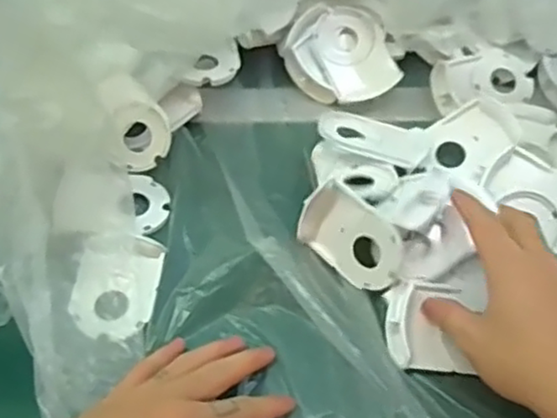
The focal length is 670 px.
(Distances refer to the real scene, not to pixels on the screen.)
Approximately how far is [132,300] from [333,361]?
142 millimetres

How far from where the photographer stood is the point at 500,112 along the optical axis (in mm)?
557

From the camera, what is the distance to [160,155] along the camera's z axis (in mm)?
546

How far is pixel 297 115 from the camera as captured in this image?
59.6 centimetres

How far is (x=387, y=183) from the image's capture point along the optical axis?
502 millimetres

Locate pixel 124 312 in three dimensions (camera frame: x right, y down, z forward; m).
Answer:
(-0.105, 0.071, 0.447)

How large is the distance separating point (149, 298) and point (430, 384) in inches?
7.77

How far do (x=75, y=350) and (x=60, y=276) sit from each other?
0.063 m

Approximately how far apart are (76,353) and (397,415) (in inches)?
7.97

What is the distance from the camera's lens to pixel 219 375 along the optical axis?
40.0 cm

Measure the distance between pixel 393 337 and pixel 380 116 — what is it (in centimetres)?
22.3

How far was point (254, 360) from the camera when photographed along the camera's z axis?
0.422 m

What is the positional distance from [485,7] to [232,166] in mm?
274

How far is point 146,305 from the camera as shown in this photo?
1.480ft

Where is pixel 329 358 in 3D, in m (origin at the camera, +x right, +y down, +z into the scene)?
(0.033, 0.099, 0.432)

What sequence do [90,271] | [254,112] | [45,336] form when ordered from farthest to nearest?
[254,112] > [90,271] > [45,336]

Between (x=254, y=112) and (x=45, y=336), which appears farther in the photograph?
(x=254, y=112)

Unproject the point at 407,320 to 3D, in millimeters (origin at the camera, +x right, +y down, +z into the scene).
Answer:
(85, 75, 443)

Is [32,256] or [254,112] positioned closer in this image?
[32,256]

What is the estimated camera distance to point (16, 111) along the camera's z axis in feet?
1.468

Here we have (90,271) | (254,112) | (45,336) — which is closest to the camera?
(45,336)

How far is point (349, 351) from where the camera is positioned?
0.410 m
